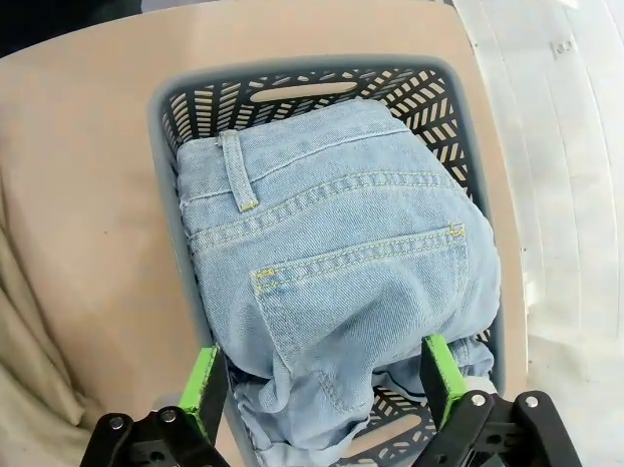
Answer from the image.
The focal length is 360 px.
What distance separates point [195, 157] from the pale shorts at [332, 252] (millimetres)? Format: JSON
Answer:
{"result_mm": 104}
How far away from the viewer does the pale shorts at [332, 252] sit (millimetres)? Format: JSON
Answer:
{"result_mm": 183}
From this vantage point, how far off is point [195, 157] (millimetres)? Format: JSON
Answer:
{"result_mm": 212}
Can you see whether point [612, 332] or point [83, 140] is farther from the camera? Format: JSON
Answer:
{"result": "point [612, 332]"}
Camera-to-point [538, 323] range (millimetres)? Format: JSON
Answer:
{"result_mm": 1491}
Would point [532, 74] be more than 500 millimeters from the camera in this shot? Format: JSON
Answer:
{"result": true}
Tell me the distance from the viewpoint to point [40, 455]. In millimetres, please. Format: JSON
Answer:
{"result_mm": 248}
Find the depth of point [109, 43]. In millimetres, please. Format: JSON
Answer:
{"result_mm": 274}
